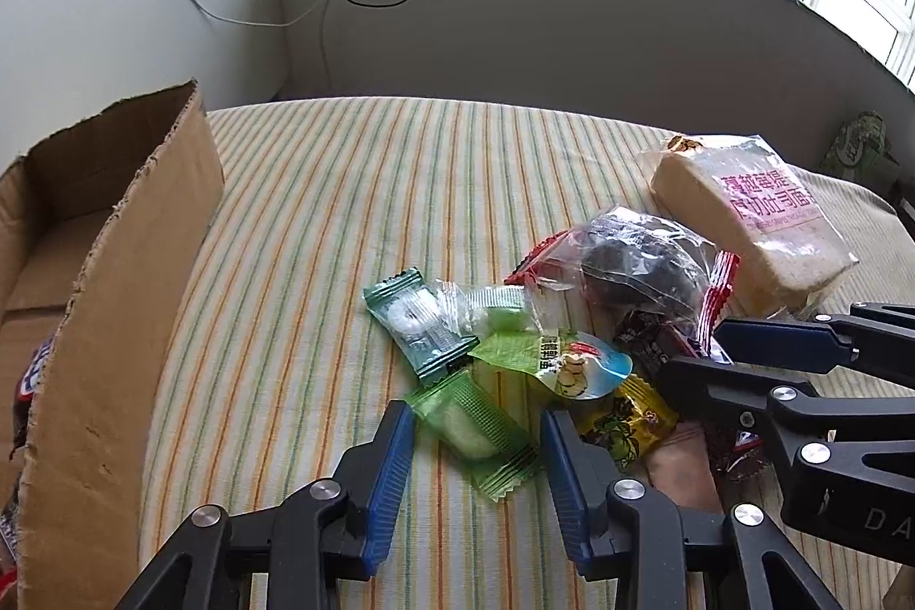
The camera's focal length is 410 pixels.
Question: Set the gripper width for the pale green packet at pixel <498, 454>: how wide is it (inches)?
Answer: 0.8 in

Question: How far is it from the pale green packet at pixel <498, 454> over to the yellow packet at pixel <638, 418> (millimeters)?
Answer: 45 mm

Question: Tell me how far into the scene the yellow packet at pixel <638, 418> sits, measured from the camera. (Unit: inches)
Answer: 4.6 in

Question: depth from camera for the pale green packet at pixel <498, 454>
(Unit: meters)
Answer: 0.114 m

